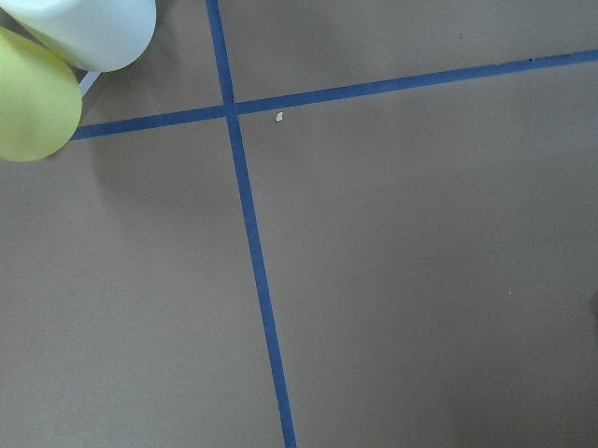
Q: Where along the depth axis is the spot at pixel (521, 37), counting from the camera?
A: about 0.380 m
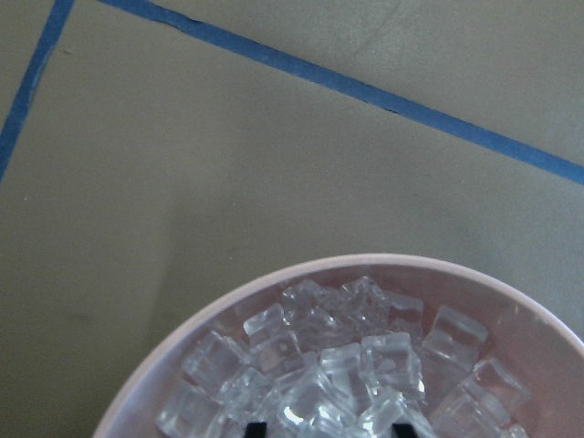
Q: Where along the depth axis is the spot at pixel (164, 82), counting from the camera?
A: about 0.235 m
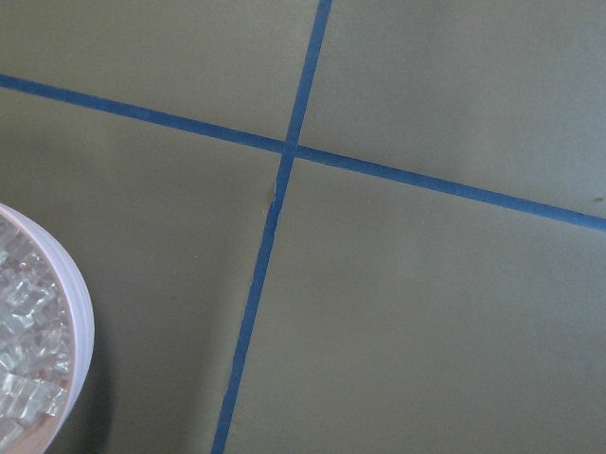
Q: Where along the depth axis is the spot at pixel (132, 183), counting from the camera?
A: about 0.352 m
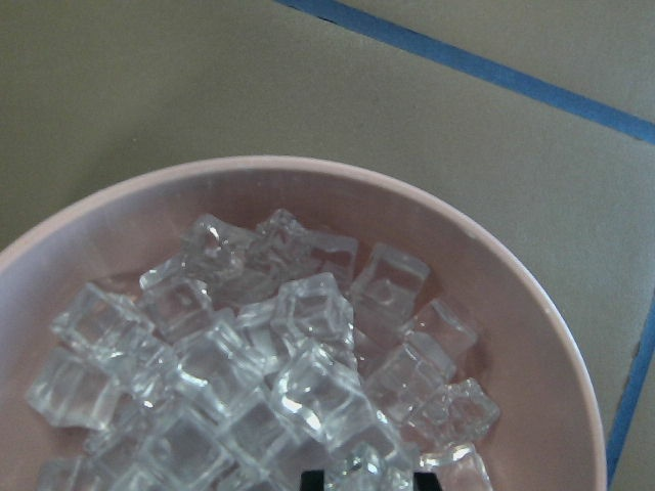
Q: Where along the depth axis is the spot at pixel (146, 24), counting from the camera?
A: about 0.211 m
